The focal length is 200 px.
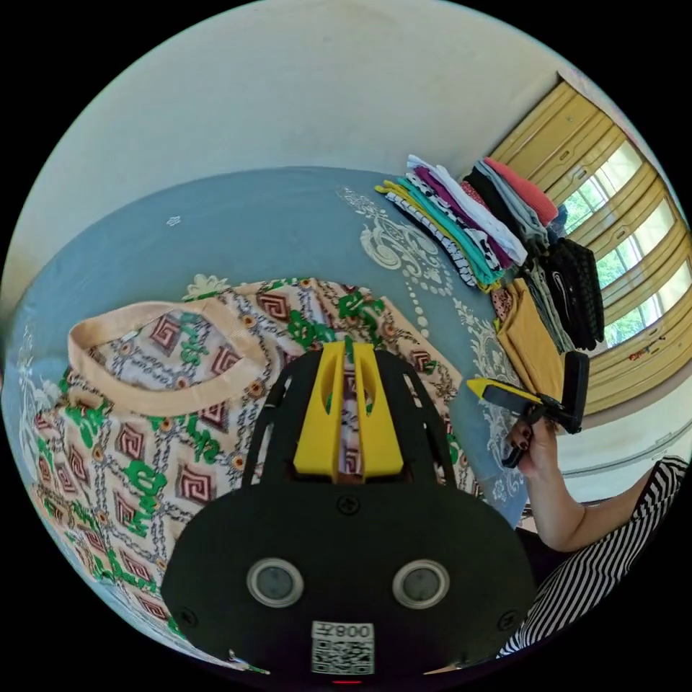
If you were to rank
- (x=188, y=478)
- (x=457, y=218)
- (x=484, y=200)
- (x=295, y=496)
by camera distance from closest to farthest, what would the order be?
(x=295, y=496), (x=188, y=478), (x=457, y=218), (x=484, y=200)

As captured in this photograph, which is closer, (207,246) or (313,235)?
(207,246)

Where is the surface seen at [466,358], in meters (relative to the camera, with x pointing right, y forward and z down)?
(0.213, 0.330, 0.014)

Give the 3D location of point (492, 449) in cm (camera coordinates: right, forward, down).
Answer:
(26.1, 28.6, 17.9)

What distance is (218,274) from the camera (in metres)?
0.212

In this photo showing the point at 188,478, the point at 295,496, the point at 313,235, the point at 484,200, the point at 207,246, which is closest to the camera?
the point at 295,496

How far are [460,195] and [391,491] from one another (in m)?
0.548

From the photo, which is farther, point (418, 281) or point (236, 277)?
point (418, 281)

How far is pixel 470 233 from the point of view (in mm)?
359

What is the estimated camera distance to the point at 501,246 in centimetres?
33.4

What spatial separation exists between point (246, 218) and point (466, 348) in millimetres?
442

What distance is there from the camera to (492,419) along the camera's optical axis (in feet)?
1.020

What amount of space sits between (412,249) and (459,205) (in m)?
0.168

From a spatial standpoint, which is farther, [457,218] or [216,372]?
[457,218]

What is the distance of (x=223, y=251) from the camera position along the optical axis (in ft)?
0.737

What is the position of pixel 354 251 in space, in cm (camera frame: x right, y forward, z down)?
(0.9, 31.6, -16.5)

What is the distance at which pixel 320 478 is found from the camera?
0.061 meters

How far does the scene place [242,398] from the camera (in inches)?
6.77

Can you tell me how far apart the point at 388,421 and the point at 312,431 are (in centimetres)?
3.0

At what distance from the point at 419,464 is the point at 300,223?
36.1cm

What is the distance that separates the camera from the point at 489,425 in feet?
0.990

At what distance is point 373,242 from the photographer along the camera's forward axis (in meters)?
0.347

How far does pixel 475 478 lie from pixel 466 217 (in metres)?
0.515
